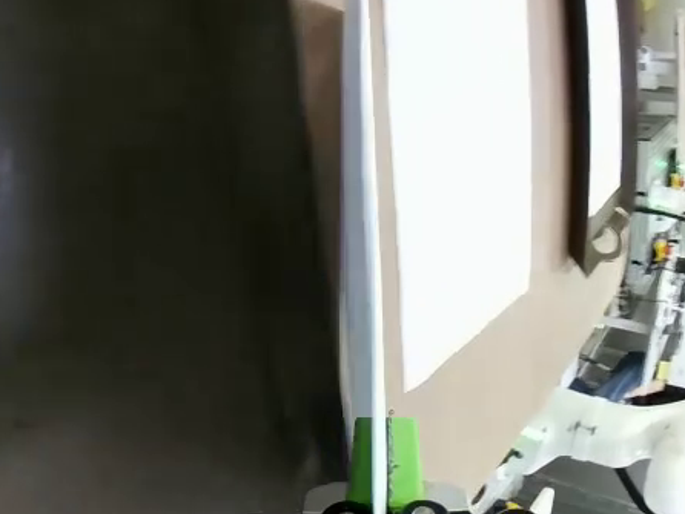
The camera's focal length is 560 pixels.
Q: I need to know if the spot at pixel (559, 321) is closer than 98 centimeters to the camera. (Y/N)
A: Y
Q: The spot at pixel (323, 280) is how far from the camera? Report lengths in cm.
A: 24.6 centimeters
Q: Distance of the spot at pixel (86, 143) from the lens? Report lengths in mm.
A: 175 millimeters
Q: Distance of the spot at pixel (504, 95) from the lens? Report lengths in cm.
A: 42.5 centimeters
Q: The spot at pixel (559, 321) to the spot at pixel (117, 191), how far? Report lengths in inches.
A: 22.8 inches
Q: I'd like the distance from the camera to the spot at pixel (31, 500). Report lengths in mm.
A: 171 millimeters
